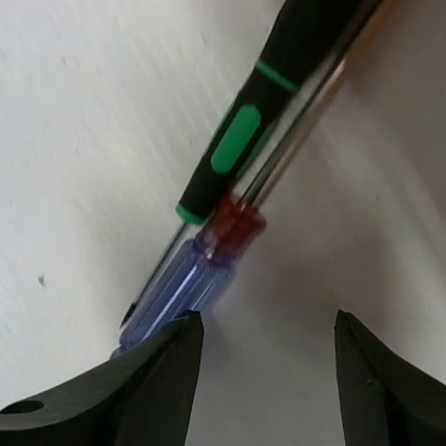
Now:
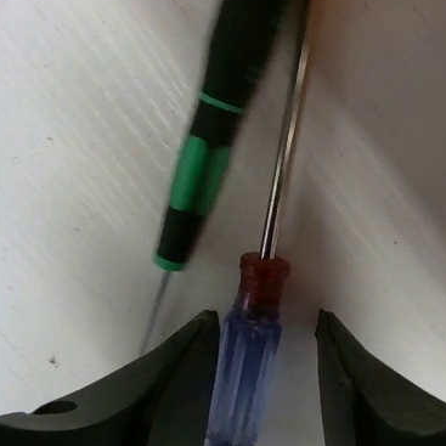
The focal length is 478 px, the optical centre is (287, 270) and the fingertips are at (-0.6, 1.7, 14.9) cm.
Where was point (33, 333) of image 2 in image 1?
[26, 250]
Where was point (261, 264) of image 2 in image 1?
[238, 209]
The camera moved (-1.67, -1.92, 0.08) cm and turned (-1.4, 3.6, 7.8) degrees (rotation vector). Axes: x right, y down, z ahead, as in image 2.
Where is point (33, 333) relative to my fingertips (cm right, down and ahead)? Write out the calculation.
Match in image 1: (26, 250)
Lens distortion: small
Without the rotation = (26, 250) rotated by (1.4, -3.6, -7.8) degrees = (-16, 276)
Disparity in y = 276 - 333 = -57 px
Pixels from centre = 276 - 270 = 6 px
Depth = (focal length × move down - pixels from centre × move ahead) / disparity = (478 × (-1.92) - 6 × 0.08) / (-57) = (-917.76 - 0.48) / (-57) = -918.24 / (-57) = 16.1 cm
Right of the camera = (x - centre x) × depth / focal length = (33 - 287) × 16.1 / 478 = -8.6 cm
Down from the camera = (y - centre y) × depth / focal length = (333 - 270) × 16.1 / 478 = 2.1 cm
Offset = (right, down, depth) - fingertips = (-8.6, 2.1, 16.1) - (-0.6, 1.7, 14.9) = (-8.0, 0.4, 1.2) cm
Between the fingers? no
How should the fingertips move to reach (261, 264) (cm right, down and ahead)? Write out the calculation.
Match in image 1: (238, 209)
Lens distortion: small
Without the rotation = (238, 209) rotated by (1.4, -3.6, -7.8) degrees = (199, 206)
Disparity in x = 199 - 261 = -62 px
Pixels from centre = 199 - 287 = -88 px
Depth = (focal length × move right - pixels from centre × move ahead) / disparity = (478 × (-1.67) - (-88) × 0.08) / (-62) = (-798.26 - (-7.04)) / (-62) = -791.22 / (-62) = 12.8 cm
Right of the camera = (x - centre x) × depth / focal length = (261 - 287) × 12.8 / 478 = -0.7 cm
Down from the camera = (y - centre y) × depth / focal length = (264 - 270) × 12.8 / 478 = -0.2 cm
Offset = (right, down, depth) - fingertips = (-0.7, -0.2, 12.8) - (-0.6, 1.7, 14.9) = (-0.1, -1.9, -2.1) cm
Between the fingers? no
